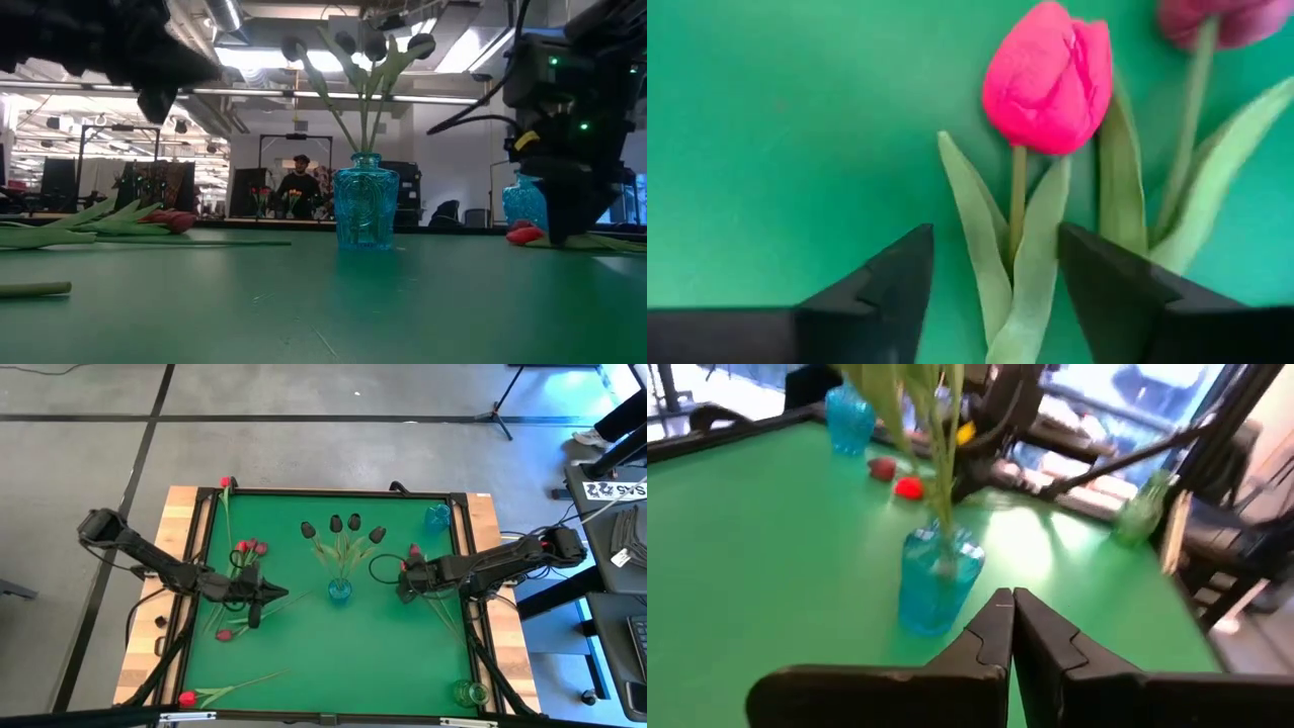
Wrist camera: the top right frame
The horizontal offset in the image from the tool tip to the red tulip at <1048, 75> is 12 millimetres right.
